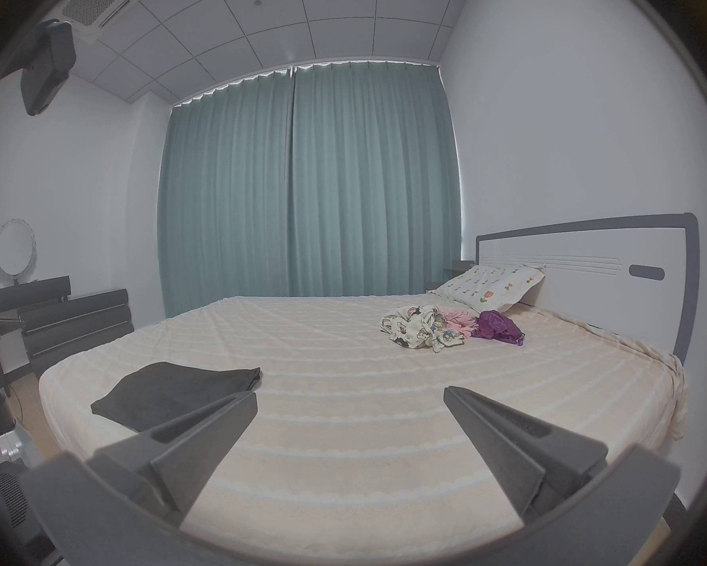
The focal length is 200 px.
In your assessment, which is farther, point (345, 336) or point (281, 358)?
point (345, 336)

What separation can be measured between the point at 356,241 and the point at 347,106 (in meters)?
1.38

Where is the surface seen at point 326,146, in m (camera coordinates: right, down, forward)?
(-0.247, -1.284, 1.718)

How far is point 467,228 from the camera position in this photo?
169.2 cm

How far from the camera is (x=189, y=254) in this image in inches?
72.70

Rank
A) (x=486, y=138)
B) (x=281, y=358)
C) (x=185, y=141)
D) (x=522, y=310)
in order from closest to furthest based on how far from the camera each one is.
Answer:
(x=281, y=358), (x=522, y=310), (x=486, y=138), (x=185, y=141)

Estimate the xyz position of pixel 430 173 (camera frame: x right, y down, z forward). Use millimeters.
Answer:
(730, -1032, 1751)

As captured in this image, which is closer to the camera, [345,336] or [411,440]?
[411,440]

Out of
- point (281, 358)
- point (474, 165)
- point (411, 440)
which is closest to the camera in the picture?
point (411, 440)

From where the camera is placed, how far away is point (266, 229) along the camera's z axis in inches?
71.65

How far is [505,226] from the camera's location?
116.5cm

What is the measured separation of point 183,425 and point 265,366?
515mm

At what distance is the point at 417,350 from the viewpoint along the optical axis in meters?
0.59

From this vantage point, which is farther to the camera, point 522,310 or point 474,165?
point 474,165

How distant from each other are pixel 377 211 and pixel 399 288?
731 millimetres

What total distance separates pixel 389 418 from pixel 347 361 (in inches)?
9.33

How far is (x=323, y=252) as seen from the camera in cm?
184.1

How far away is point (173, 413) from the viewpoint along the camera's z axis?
25.1cm

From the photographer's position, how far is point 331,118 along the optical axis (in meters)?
1.68

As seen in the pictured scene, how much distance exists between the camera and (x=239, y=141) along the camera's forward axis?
169.4 cm

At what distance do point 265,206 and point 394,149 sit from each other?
1.33 metres

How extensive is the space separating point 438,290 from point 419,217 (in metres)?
0.75

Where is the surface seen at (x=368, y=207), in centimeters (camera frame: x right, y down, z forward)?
(13.6, -68.0, 178.8)
